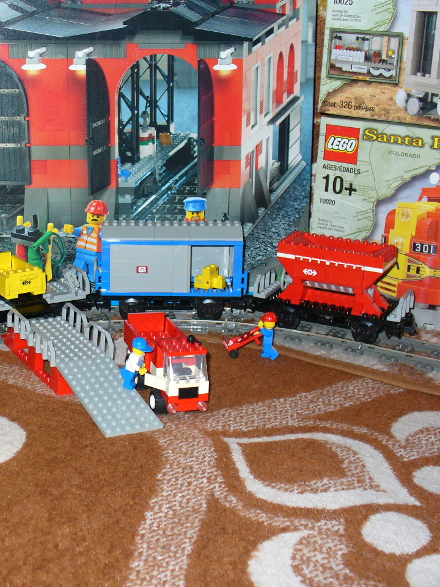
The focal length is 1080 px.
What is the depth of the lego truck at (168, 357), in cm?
87.3
